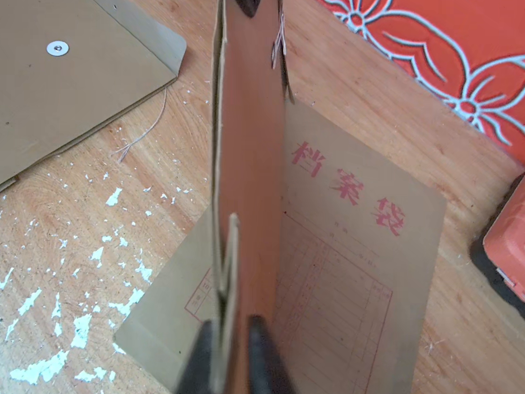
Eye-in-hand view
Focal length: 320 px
### Please report the distance between the lens and the red-printed file bag at (353, 272). Answer in mm.
332 millimeters

### how much to nudge the hand left or right for the red-printed file bag at (353, 272)
Answer in mm.
125 millimeters right

